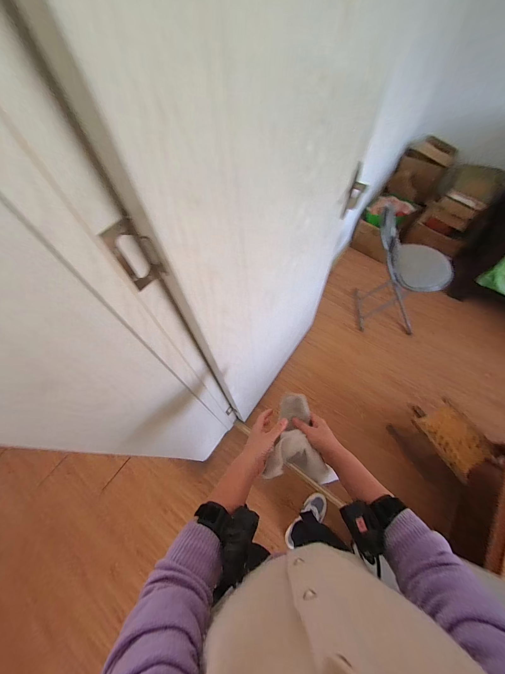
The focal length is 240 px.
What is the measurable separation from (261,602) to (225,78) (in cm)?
57.0

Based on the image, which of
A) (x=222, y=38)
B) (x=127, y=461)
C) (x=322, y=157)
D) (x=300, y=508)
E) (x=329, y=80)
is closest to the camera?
(x=222, y=38)

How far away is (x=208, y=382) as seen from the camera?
2.726 ft

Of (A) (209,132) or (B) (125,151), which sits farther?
(A) (209,132)

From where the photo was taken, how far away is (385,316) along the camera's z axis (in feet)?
6.19

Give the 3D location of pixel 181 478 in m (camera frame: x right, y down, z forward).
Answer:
(-0.425, 0.849, 1.474)

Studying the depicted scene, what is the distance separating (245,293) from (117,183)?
0.36 m

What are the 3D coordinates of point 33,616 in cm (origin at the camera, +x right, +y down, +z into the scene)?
(-112.5, 143.5, 125.9)

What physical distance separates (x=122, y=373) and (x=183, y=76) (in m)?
0.41

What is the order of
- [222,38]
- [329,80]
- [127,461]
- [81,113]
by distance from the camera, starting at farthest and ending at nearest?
[127,461], [329,80], [222,38], [81,113]

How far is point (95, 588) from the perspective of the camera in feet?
4.17

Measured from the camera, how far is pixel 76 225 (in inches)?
9.88

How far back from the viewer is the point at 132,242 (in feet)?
1.04

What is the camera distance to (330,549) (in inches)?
14.62

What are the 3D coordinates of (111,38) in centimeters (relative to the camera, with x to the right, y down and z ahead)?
(-9.7, -20.6, 16.9)

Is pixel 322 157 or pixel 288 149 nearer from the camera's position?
pixel 288 149

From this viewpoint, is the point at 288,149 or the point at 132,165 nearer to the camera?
the point at 132,165

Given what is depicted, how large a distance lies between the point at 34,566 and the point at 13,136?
2.14 metres

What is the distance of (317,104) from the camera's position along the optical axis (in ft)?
1.41

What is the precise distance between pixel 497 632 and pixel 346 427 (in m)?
1.51

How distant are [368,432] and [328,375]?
1.440 ft

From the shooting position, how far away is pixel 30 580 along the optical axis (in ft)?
4.40

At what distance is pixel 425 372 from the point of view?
191.5 cm
